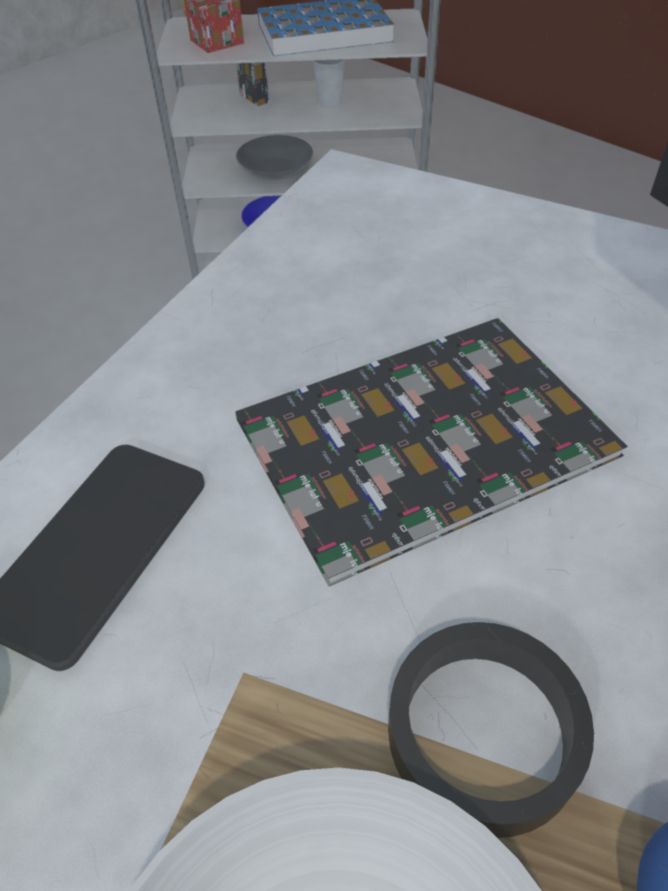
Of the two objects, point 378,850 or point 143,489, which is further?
point 143,489

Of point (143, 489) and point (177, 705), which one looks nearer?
point (177, 705)

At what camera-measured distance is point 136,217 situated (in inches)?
84.06

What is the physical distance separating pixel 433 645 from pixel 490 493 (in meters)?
0.115

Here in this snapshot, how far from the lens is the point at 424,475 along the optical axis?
453mm

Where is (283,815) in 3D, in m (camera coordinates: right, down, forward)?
(-0.021, 0.153, 0.302)

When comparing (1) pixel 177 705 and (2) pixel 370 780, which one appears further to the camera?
(1) pixel 177 705

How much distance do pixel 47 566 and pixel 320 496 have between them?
0.163 m

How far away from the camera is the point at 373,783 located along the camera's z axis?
0.295 metres

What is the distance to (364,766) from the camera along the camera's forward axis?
0.350 meters

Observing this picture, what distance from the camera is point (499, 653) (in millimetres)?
375

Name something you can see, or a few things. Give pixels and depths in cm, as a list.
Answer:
- book (422, 445): 46.9 cm

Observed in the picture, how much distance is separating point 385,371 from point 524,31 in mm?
2302

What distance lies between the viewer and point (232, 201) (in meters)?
1.901

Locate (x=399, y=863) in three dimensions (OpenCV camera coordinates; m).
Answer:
(0.027, 0.174, 0.304)

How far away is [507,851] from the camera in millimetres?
276

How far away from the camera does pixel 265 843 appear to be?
0.303 meters

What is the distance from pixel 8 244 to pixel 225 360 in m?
1.806
